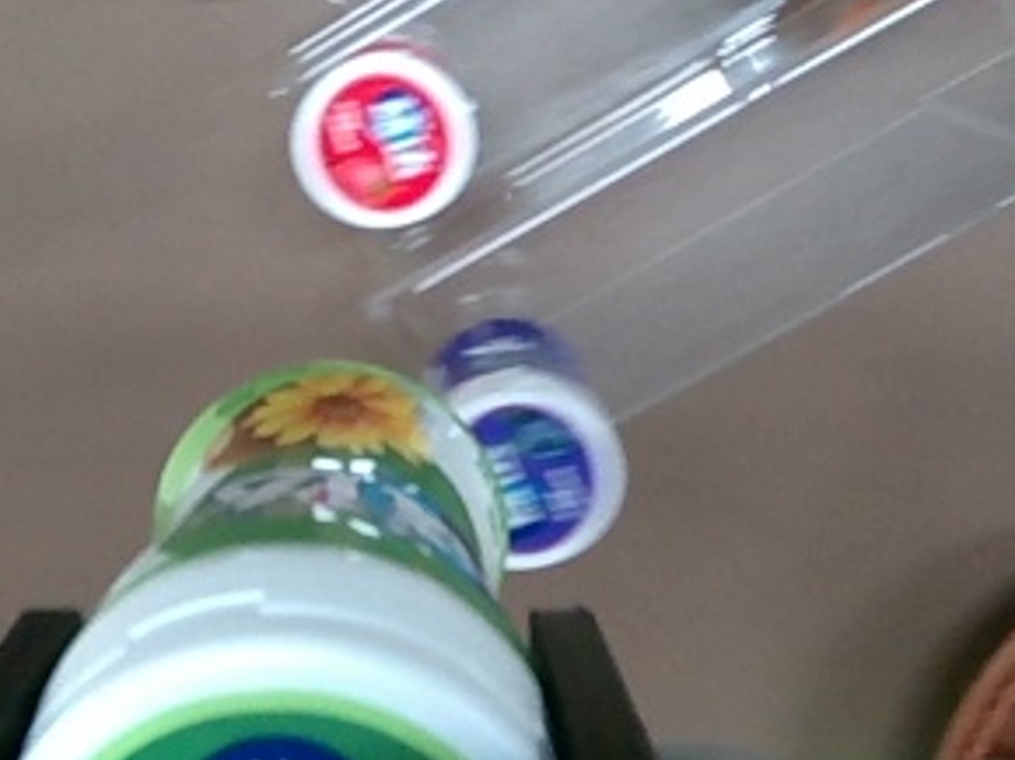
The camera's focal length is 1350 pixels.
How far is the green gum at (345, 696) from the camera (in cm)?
12.2
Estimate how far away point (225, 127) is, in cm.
60.0
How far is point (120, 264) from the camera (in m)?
0.614
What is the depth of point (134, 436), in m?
0.628
